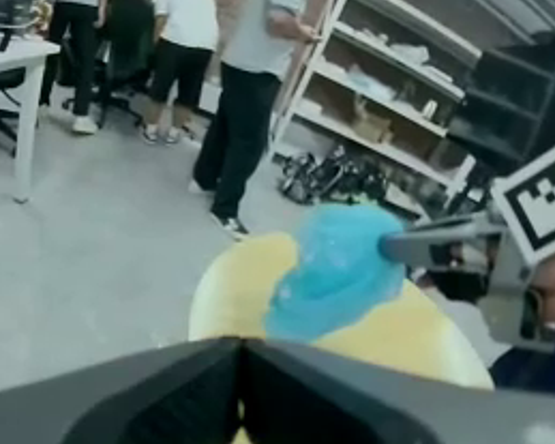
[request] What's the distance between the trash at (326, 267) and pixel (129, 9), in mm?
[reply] ~2273 millimetres
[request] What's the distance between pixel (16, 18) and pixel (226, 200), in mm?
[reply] ~1359 millimetres
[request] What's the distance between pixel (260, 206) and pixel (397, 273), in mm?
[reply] ~2024 millimetres
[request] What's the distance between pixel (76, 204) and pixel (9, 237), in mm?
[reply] ~403 millimetres
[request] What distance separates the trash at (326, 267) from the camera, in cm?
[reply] It's roughly 32.5 centimetres from the lens.
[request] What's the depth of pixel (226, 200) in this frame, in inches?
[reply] Looks like 72.5 inches.
